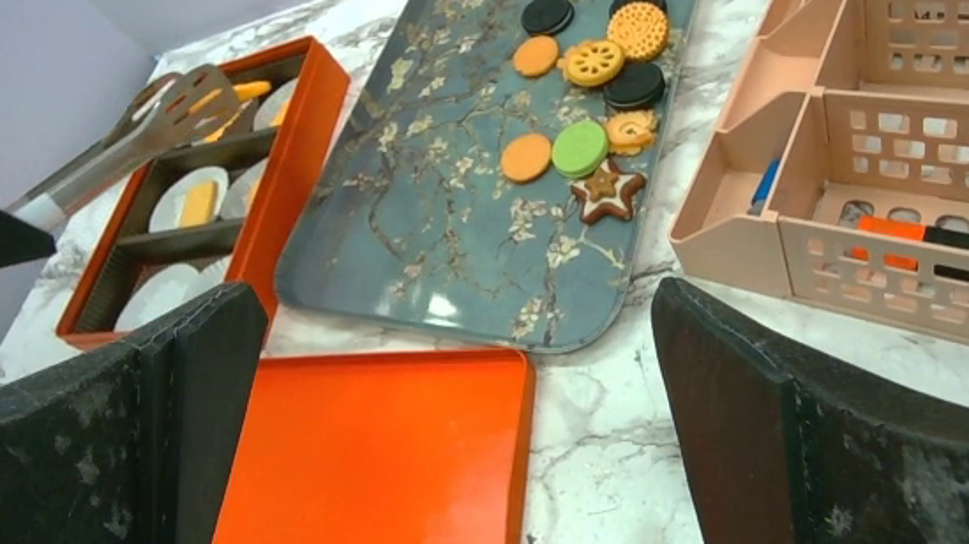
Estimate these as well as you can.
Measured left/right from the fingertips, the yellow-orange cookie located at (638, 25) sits 5 inches right.
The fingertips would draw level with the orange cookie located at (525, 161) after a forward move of 11 inches.
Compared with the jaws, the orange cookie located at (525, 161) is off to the right.
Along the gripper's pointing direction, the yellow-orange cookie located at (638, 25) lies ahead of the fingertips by 15 inches.
